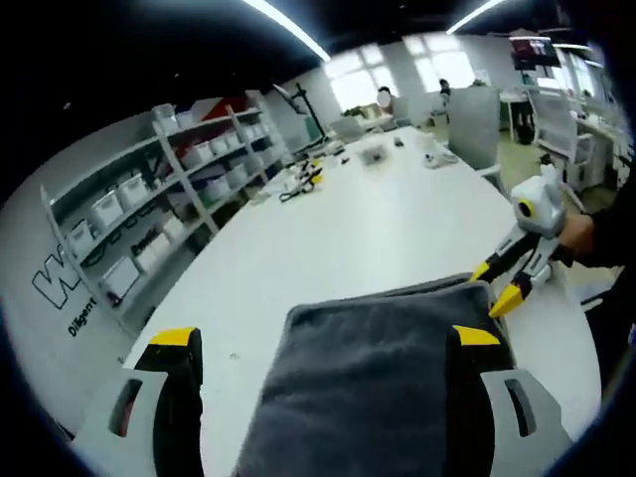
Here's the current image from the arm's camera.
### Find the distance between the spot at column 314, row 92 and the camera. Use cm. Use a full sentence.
Relative to the camera, the spot at column 314, row 92 sits at a depth of 491.5 cm.

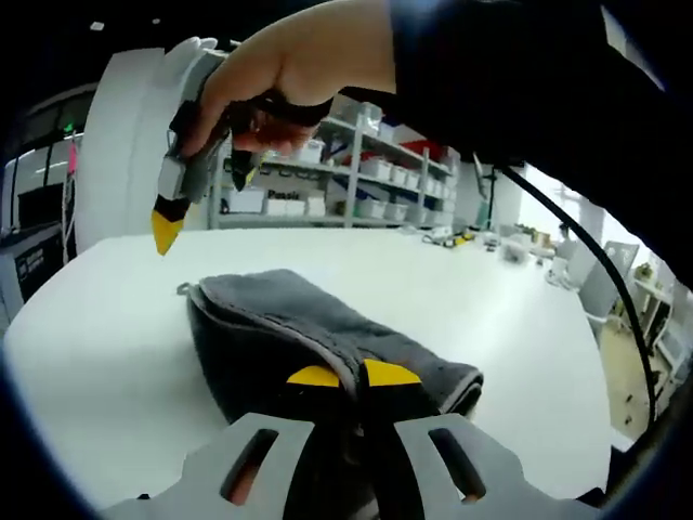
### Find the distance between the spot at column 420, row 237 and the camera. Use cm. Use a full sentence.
Relative to the camera, the spot at column 420, row 237 sits at a depth of 127.9 cm.

